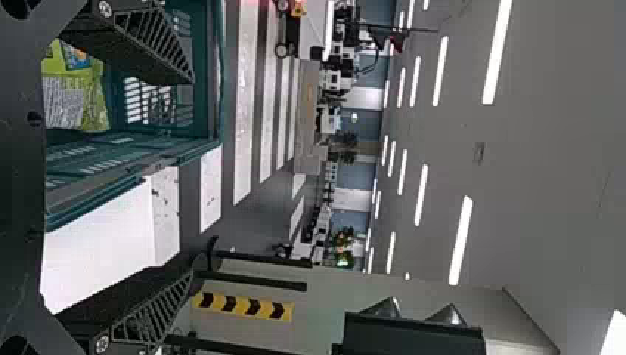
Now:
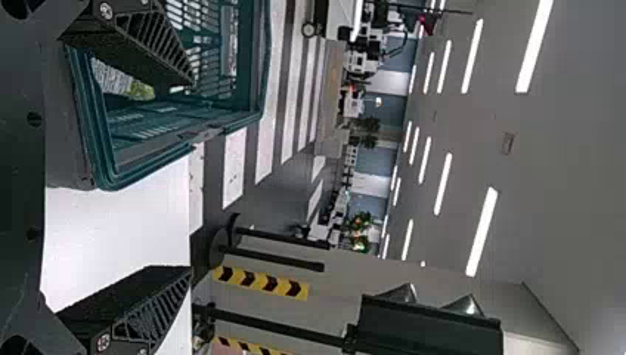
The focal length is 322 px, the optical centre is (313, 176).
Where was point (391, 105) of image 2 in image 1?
[368, 120]
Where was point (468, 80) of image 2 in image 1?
[438, 94]
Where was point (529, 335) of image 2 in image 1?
[511, 340]
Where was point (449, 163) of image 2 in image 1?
[426, 174]
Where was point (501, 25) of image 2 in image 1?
[464, 42]
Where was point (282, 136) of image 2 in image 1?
[260, 156]
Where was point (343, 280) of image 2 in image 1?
[327, 298]
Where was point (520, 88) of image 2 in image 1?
[486, 99]
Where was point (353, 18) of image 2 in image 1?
[325, 38]
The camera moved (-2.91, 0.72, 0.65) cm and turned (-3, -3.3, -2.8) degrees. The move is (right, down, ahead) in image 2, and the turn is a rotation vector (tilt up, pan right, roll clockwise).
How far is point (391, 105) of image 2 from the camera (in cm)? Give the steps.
Same point in image 1: (368, 120)
Lens distortion: small
Corrected for the turn = (368, 120) rotated by (3, 3.3, 2.8) degrees = (391, 105)
Shift in x = 391 - 391 = 0 px, too small to triangulate
Estimated depth ~ 1310.7 cm
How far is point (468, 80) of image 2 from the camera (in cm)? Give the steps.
Same point in image 1: (438, 94)
Lens distortion: small
Corrected for the turn = (438, 94) rotated by (3, 3.3, 2.8) degrees = (466, 80)
Shift in x = 466 - 468 = -2 px, too small to triangulate
Estimated depth ~ 569.5 cm
